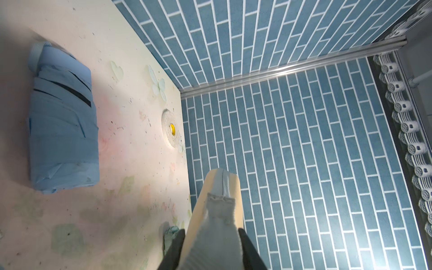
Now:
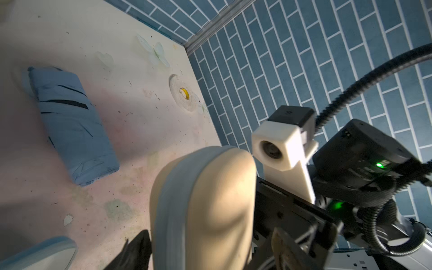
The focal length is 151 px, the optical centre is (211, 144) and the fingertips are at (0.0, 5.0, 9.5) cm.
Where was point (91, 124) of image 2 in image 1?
[88, 124]
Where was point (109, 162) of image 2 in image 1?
[91, 172]
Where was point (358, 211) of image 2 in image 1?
out of view
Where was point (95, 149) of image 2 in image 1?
[83, 152]
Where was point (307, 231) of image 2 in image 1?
out of view
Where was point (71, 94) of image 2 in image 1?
[79, 85]
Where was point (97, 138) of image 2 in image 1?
[88, 140]
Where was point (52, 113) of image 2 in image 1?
[49, 94]
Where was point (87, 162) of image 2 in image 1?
[67, 164]
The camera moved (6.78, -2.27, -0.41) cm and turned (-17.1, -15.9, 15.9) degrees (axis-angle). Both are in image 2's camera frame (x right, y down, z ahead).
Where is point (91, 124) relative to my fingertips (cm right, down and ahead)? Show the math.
Match in image 1: (88, 124)
Lens distortion: small
Corrected for the turn = (88, 124) rotated by (17.1, 15.9, -15.9) degrees = (135, 109)
Parallax in x = 135 - 91 = 44 px
Pixels from centre = 135 - 211 = -76 px
Depth = (focal length * move right - pixels from centre * move ahead) / parallax = (151 * 6.78 - (-76) * (-0.41)) / 44 = (1023.78 - 31.16) / 44 = 992.62 / 44 = 22.6 cm
Right of the camera: about -17.9 cm
Down from the camera: about -2.8 cm
From the fingertips = (right, down, depth) - fingertips = (-17.9, -2.8, 22.6) - (0.0, 5.0, 9.5) = (-17.9, -7.8, 13.1) cm
Would closing now pinch that exact spot? no
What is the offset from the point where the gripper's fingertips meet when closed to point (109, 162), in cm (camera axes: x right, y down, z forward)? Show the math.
Match in image 1: (91, 172)
Lens distortion: small
Corrected for the turn = (91, 172) rotated by (17.1, 15.9, -15.9) degrees = (155, 147)
Parallax in x = 155 - 109 = 46 px
Pixels from centre = 155 - 211 = -56 px
Depth = (focal length * move right - pixels from centre * move ahead) / parallax = (151 * 6.78 - (-56) * (-0.41)) / 46 = (1023.78 - 22.96) / 46 = 1000.82 / 46 = 21.8 cm
Right of the camera: about -14.7 cm
Down from the camera: about 2.3 cm
From the fingertips = (right, down, depth) - fingertips = (-14.7, 2.3, 21.8) - (0.0, 5.0, 9.5) = (-14.7, -2.7, 12.3) cm
Would closing now pinch that exact spot? no
